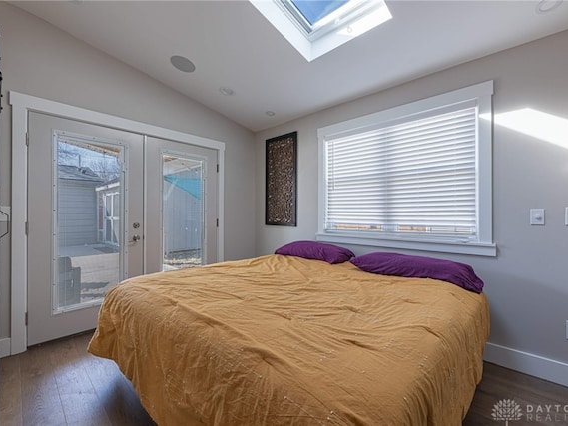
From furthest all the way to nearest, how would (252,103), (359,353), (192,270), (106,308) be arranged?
(252,103) > (192,270) > (106,308) > (359,353)

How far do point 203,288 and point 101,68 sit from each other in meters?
2.62

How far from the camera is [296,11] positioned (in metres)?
2.34

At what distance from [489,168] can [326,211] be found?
159cm

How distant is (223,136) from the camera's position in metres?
3.80

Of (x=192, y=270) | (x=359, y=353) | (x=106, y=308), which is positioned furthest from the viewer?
(x=192, y=270)

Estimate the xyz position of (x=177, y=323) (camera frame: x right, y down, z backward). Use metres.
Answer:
(-0.48, 0.50, -1.24)

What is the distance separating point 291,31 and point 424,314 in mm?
2386

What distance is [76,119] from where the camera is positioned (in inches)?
102

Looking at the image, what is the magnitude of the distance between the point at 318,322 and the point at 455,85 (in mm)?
2285

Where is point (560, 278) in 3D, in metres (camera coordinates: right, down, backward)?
(1.88, 0.45, -1.87)

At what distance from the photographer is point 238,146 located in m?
3.99

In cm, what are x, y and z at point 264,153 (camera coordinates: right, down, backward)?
(-29, -88, -405)

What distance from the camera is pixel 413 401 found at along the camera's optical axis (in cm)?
79

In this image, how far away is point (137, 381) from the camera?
1.42 m

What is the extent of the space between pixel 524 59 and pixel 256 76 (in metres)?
2.23

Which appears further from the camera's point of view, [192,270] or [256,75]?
[256,75]

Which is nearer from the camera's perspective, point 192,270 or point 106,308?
point 106,308

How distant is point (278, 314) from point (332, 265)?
1315 millimetres

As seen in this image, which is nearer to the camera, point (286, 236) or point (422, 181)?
point (422, 181)

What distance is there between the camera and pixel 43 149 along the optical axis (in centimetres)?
244

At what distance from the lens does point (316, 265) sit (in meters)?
2.54

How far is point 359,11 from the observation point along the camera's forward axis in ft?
7.03
